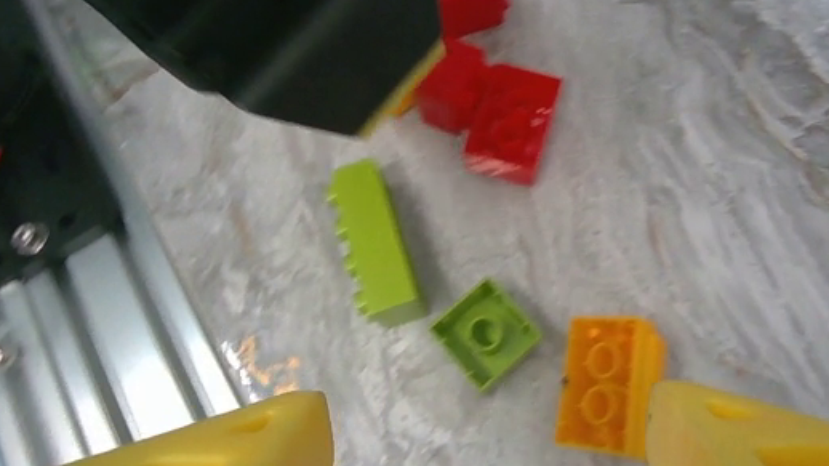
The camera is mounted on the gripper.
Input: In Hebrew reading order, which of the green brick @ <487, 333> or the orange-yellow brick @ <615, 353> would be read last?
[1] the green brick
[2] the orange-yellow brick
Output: 1
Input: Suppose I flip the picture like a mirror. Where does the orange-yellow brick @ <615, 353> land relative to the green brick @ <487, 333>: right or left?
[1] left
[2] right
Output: 1
